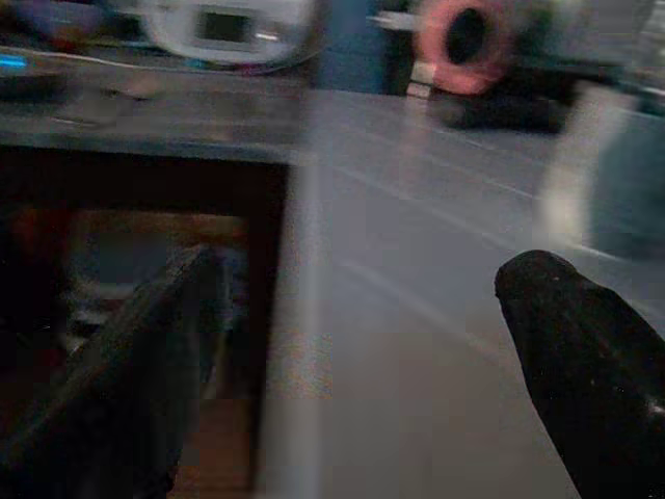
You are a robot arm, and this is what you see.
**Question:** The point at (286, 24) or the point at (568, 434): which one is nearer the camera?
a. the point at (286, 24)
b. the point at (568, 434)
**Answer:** b. the point at (568, 434)

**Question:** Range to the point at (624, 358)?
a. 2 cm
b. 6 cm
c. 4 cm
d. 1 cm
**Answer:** b. 6 cm

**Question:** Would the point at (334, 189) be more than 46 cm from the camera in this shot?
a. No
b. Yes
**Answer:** a. No

